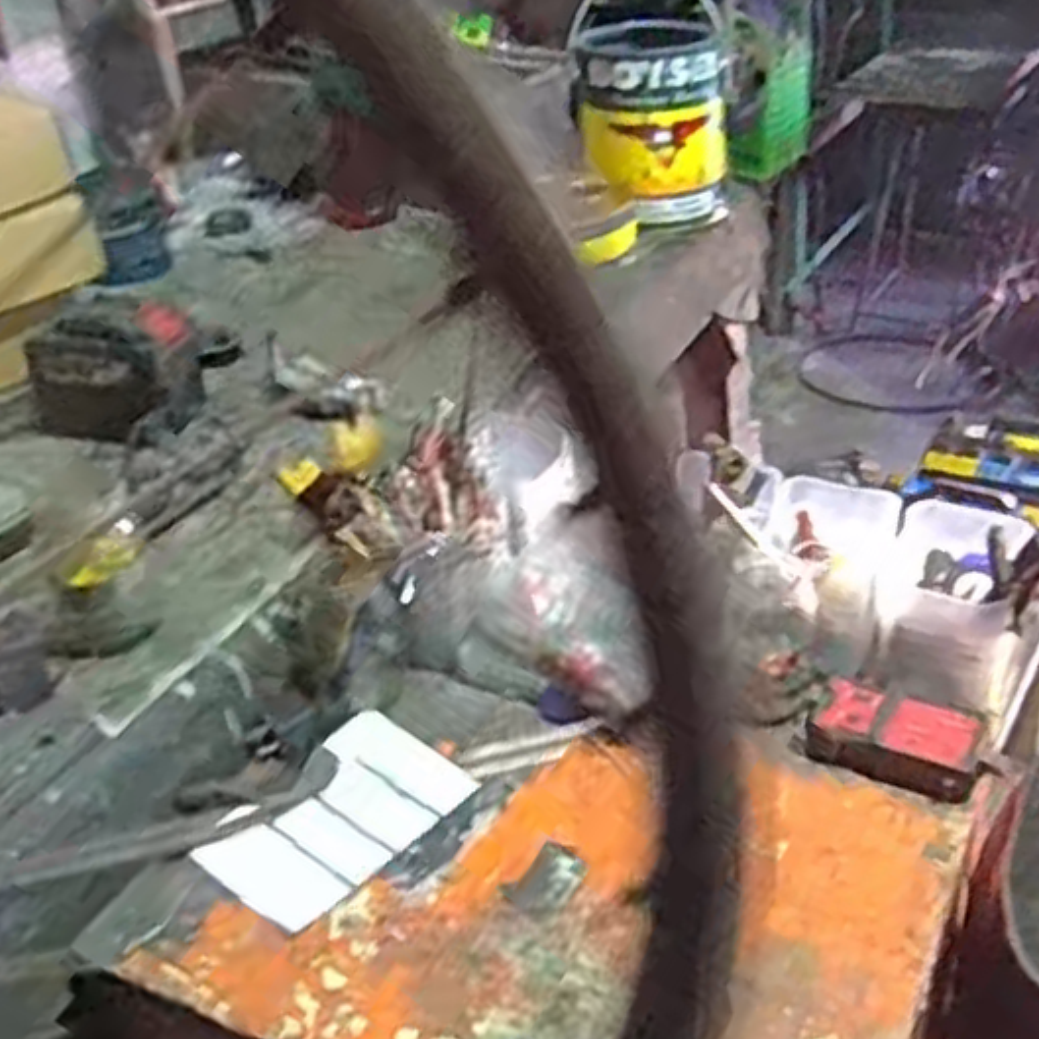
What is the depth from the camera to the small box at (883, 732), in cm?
77.2
